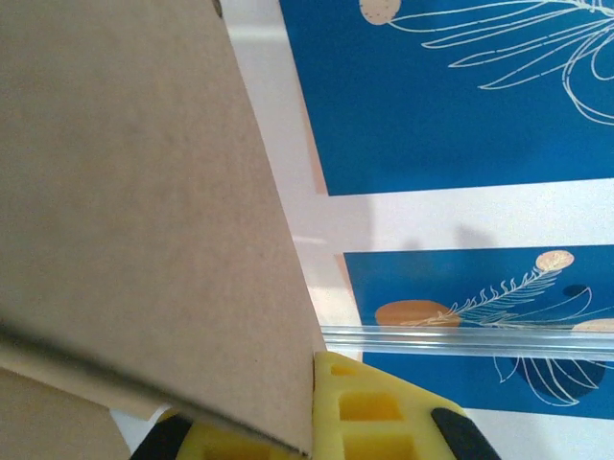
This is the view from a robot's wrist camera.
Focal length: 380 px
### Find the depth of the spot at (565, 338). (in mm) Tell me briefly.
About 685 millimetres from the camera.

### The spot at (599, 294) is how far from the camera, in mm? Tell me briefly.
Roughly 592 millimetres.

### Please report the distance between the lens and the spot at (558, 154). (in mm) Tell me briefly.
413 millimetres, roughly.

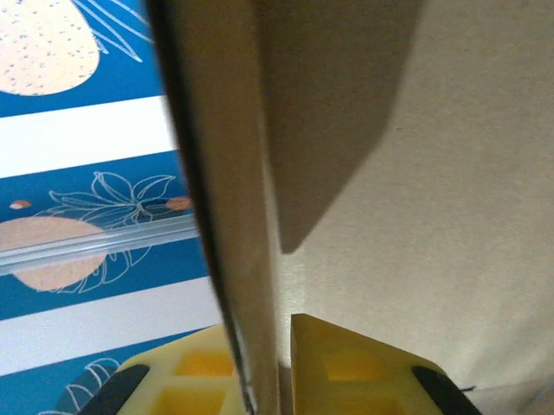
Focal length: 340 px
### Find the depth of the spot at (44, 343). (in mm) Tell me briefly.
About 686 millimetres from the camera.

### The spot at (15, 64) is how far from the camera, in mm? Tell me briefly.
Roughly 369 millimetres.

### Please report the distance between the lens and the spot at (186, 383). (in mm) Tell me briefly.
59 millimetres, roughly.

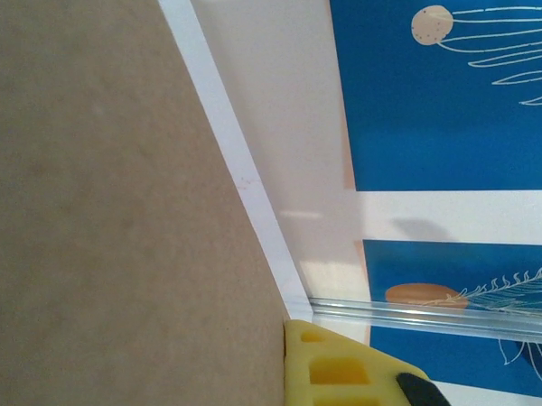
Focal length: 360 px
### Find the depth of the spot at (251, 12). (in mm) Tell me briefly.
About 344 millimetres from the camera.

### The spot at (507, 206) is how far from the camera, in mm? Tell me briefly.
Roughly 468 millimetres.

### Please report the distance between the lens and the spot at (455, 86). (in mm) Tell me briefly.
356 millimetres, roughly.

